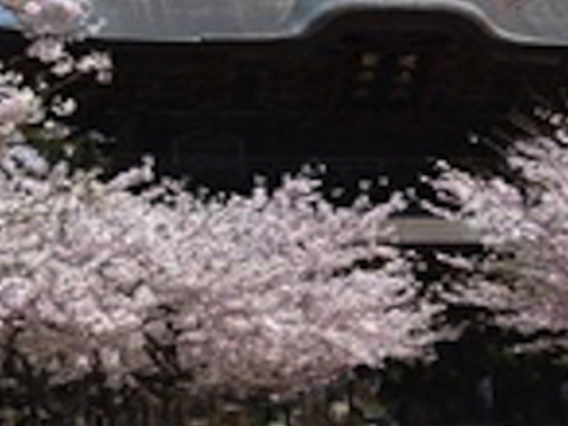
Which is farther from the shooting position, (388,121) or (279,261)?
(388,121)

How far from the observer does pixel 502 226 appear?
2174cm

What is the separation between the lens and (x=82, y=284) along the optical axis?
21.7 meters

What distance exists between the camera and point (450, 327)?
125 feet

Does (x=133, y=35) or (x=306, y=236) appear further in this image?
(x=133, y=35)

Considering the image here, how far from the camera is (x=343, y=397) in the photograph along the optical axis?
123 feet

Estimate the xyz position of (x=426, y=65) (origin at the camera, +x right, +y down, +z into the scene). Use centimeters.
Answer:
(352, -364, 3958)

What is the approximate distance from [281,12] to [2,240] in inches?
1017

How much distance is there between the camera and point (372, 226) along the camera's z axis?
3197cm

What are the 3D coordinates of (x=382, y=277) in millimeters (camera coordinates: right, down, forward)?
(1955, 1277, 32146)

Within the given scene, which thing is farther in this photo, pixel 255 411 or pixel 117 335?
pixel 255 411

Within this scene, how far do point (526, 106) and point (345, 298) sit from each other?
1211 cm

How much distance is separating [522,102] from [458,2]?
373 centimetres

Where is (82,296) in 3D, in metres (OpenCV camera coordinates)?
(-2.65, 1.10, 21.76)

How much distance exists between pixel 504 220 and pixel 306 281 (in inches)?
348

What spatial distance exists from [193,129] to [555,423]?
1197cm

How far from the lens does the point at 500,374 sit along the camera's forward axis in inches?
1639

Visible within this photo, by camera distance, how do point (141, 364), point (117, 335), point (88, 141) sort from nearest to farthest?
point (117, 335) → point (141, 364) → point (88, 141)

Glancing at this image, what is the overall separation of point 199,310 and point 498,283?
6.96 meters

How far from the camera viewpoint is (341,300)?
96.4ft

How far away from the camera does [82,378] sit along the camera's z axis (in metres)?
25.7

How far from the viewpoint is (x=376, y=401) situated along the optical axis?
41.0 m

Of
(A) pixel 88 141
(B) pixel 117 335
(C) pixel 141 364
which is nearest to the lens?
(B) pixel 117 335
